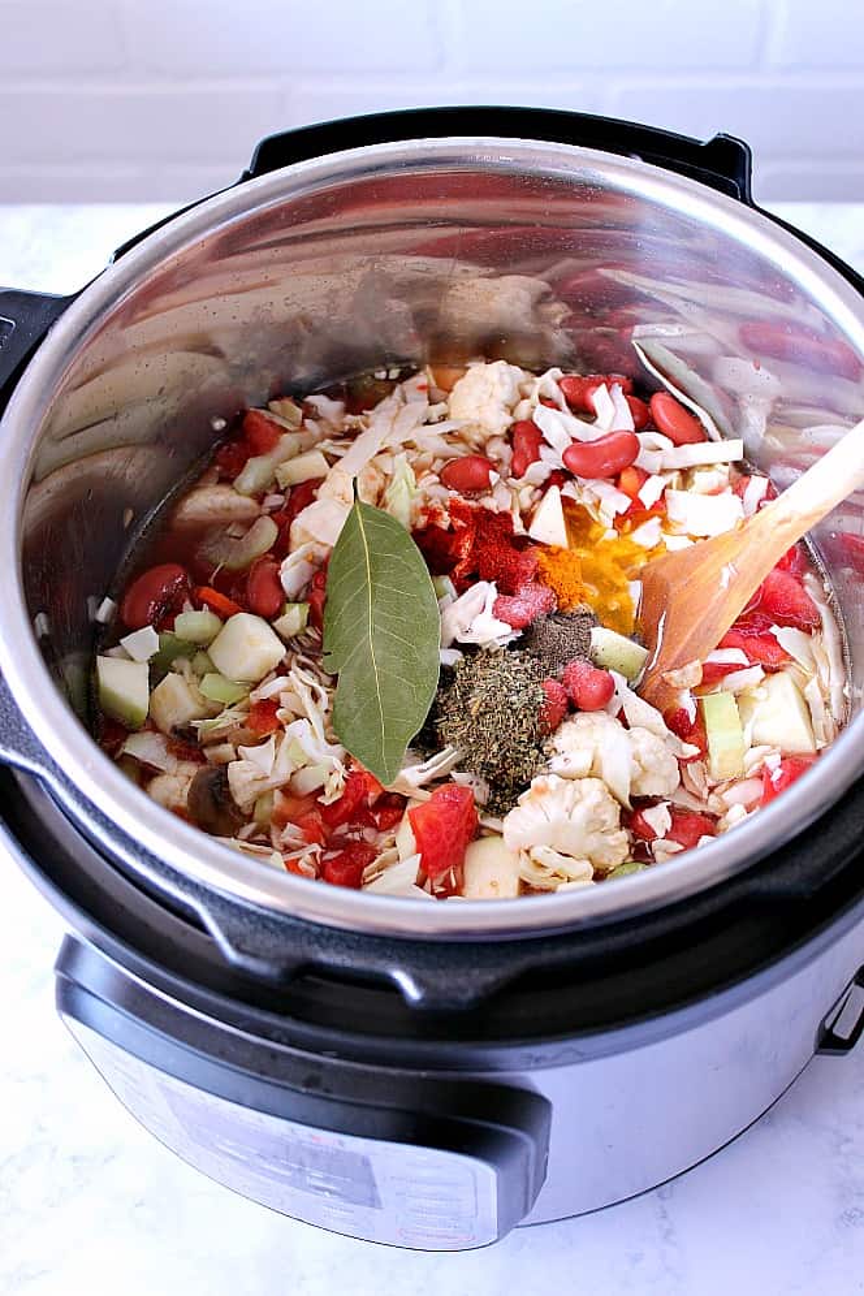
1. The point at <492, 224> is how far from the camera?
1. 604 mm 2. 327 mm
1.
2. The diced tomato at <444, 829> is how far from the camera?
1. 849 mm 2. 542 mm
2.
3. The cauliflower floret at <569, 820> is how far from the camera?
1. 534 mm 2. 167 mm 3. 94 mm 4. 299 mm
1.
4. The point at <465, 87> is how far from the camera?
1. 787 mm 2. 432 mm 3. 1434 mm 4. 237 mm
1.
